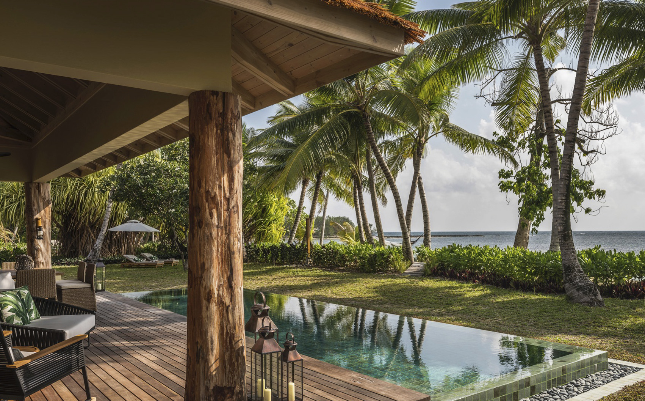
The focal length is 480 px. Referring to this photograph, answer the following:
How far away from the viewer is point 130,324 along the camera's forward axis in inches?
243

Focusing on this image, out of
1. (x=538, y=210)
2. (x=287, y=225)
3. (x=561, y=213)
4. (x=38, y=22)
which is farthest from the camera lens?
(x=287, y=225)

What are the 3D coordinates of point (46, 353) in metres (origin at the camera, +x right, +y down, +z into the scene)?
(-1.76, 0.97, 3.10)

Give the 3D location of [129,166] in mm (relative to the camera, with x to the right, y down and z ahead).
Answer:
(-6323, -1123, 15873)

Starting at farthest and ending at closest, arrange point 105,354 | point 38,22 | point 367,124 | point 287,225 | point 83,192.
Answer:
point 287,225
point 83,192
point 367,124
point 105,354
point 38,22

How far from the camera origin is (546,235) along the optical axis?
230 ft

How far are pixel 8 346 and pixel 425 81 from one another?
32.1 feet

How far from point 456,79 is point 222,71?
29.5ft

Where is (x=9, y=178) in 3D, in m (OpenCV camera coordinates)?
(-5.41, -0.39, 8.42)

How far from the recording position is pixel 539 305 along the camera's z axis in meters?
8.06

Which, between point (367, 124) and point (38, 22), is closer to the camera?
point (38, 22)

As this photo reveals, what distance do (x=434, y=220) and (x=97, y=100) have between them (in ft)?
61.1

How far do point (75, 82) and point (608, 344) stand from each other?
7.16m

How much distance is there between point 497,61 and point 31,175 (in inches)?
380

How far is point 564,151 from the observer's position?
8517mm

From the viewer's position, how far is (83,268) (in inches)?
283

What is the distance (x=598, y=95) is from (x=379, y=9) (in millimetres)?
9058

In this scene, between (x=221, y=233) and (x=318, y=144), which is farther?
(x=318, y=144)

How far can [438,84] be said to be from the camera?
11.0 meters

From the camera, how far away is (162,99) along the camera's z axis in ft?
11.9

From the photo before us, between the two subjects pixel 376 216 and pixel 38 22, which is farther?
pixel 376 216

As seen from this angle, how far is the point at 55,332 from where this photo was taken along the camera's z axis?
3.70 meters

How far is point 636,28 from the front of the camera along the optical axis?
9.25 m
